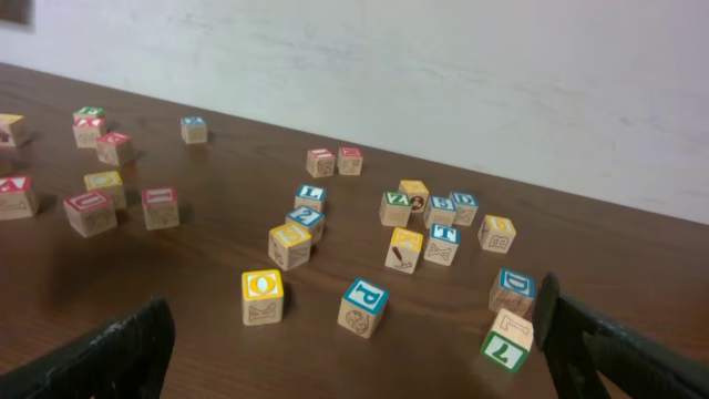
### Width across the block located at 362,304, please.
roughly 0.033 metres

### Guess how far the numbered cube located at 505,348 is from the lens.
roughly 0.282 metres

